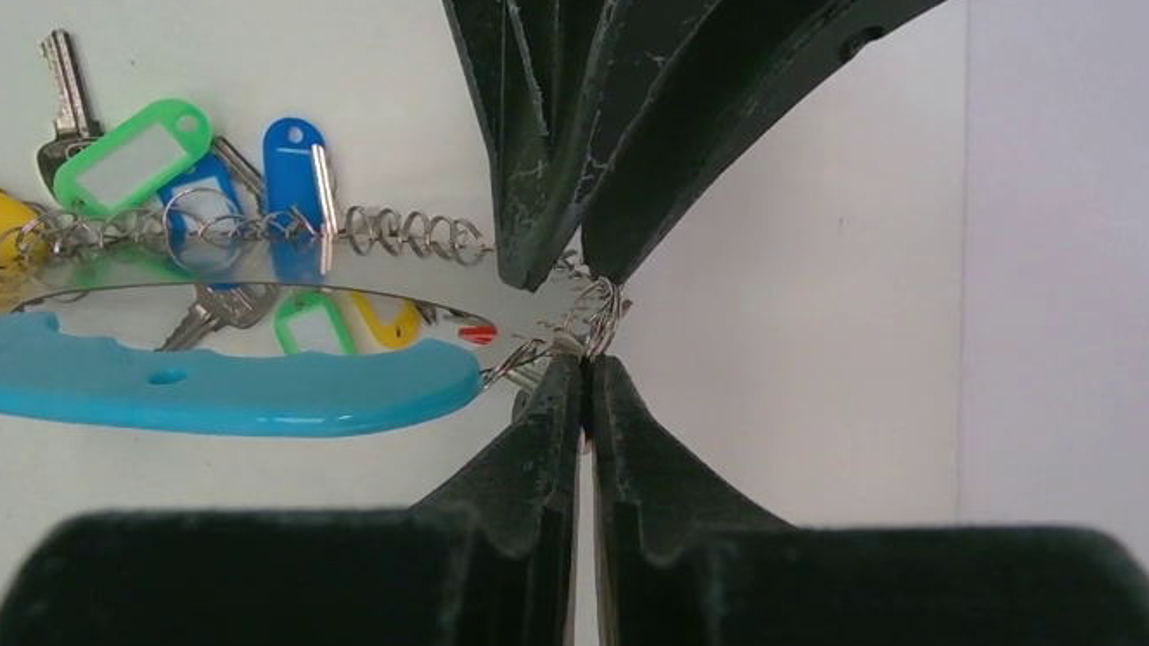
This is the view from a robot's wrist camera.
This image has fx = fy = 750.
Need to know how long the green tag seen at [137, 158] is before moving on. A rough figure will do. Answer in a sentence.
Judging from the image, the green tag seen at [137, 158] is about 48 mm long.
